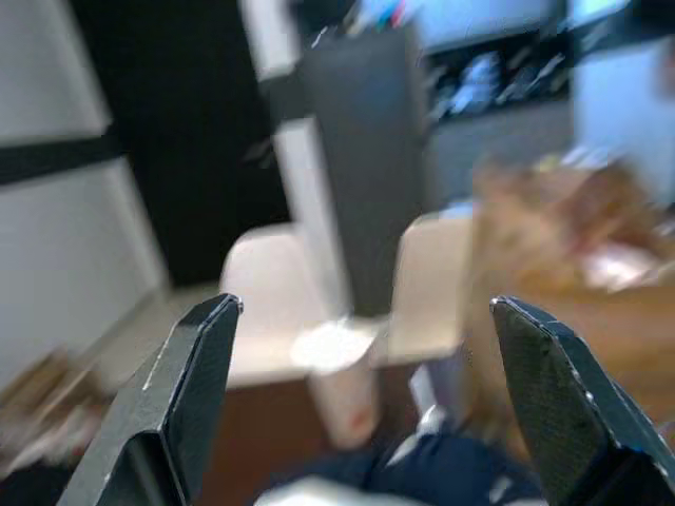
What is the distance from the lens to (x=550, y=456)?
8.1cm

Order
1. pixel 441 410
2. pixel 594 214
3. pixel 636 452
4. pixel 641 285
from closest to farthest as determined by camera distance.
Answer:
pixel 636 452 < pixel 641 285 < pixel 594 214 < pixel 441 410

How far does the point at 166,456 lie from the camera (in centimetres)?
6.8

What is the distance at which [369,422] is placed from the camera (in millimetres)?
474

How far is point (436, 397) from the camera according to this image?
19.69 inches

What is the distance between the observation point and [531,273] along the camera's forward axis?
0.891ft

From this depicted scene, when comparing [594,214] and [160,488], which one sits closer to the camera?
[160,488]

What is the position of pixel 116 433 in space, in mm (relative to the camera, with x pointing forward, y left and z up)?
(65, 34, -28)

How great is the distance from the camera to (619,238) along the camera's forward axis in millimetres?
311

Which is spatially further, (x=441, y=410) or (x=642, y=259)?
(x=441, y=410)

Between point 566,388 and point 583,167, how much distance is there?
1.190ft

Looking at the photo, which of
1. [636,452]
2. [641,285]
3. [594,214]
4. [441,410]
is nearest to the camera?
[636,452]

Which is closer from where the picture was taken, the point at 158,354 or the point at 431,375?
the point at 158,354

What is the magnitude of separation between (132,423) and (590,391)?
0.075m

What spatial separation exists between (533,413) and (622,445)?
2.6 cm

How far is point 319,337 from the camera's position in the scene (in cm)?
47.4

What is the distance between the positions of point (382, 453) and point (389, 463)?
1.2 cm

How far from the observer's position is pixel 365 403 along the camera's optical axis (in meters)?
0.465

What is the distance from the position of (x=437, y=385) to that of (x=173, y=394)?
1.632 ft

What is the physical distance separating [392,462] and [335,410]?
18.6cm

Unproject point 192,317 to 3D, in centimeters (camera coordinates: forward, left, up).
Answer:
(9.1, 3.2, -1.4)

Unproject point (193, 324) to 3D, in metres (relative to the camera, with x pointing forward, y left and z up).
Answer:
(0.088, 0.030, -0.015)

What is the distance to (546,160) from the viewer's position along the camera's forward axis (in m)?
0.394
